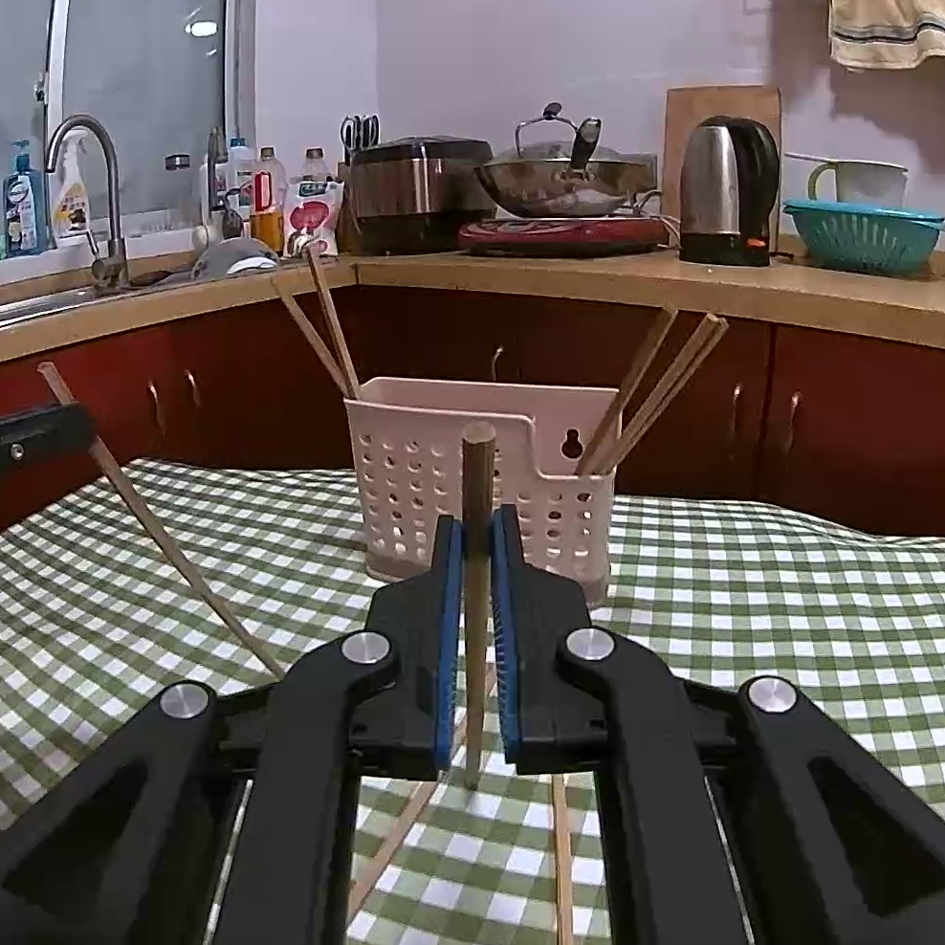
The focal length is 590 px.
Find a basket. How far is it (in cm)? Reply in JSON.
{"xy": [403, 425], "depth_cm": 38.4}
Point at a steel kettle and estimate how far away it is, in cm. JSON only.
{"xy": [733, 165], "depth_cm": 77.1}
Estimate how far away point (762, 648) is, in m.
0.325
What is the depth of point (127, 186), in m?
1.311
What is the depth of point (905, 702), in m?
0.246
